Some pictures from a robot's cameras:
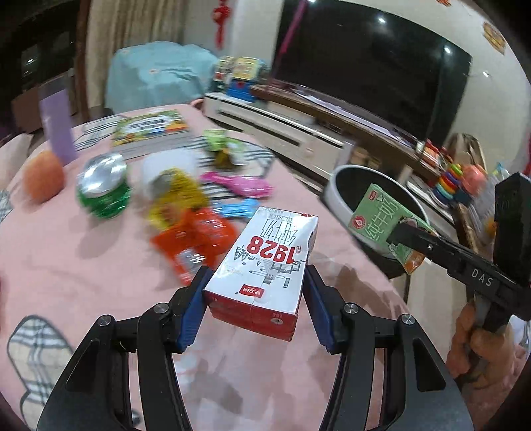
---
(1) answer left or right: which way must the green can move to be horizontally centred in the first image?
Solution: right
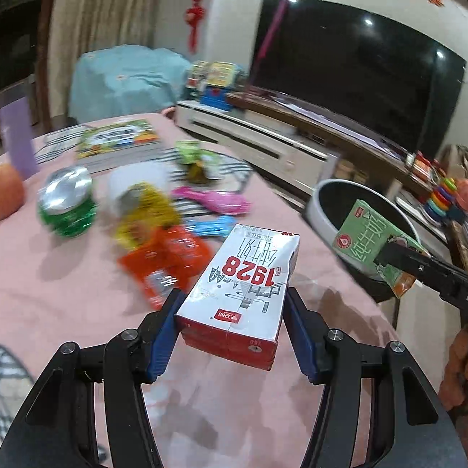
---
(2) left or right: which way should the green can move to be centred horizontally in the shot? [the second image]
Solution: right
